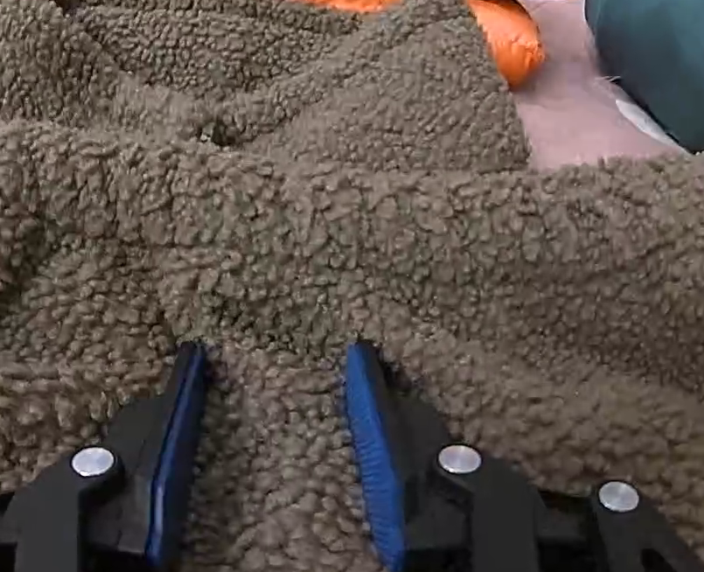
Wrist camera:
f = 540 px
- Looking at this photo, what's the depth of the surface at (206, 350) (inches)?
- about 4.4 inches
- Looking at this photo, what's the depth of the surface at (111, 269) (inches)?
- about 4.3 inches
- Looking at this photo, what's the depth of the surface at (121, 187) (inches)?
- about 4.3 inches
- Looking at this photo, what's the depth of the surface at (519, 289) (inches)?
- about 4.4 inches
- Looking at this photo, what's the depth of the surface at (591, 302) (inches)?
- about 4.3 inches
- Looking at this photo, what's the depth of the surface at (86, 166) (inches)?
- about 4.2 inches
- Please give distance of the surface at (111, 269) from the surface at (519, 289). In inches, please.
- about 3.5 inches
